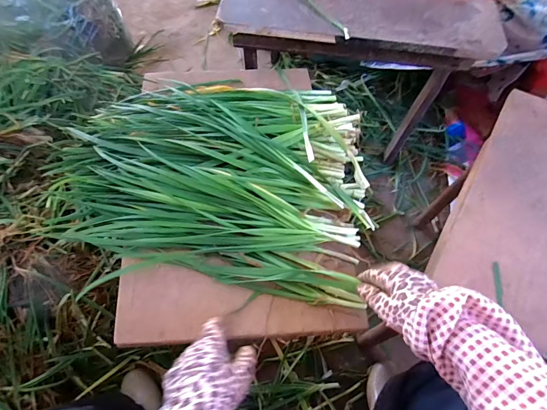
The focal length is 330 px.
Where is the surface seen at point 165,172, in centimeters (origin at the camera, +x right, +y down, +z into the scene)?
(-16.7, -4.8, 49.5)

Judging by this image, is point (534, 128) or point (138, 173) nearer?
point (138, 173)

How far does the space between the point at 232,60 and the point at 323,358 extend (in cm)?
109.7

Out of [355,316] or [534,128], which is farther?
[534,128]

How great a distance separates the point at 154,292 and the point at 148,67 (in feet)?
3.37

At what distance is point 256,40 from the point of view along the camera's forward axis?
0.76 metres

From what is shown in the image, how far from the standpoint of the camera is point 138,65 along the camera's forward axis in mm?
1200

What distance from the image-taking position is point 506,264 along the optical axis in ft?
1.53

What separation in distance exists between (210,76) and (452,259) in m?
0.58

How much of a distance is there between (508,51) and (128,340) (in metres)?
1.13

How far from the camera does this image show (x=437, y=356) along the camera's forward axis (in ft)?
1.07

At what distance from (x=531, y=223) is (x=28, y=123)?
98.4 cm

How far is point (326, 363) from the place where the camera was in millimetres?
745

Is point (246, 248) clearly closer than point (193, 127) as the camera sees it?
Yes

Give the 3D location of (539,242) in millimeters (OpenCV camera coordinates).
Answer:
(376, 57, 497)

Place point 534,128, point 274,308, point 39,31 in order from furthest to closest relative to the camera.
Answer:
1. point 39,31
2. point 534,128
3. point 274,308

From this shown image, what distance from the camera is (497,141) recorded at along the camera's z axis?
590 mm

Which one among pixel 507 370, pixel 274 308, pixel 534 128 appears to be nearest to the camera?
pixel 507 370

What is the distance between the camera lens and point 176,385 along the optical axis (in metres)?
0.33

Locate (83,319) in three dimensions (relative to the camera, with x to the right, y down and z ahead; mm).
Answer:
(-381, 231, 608)

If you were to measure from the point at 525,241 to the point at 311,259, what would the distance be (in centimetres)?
30.0

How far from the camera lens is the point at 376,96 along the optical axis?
1.21 m

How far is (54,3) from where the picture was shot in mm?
937
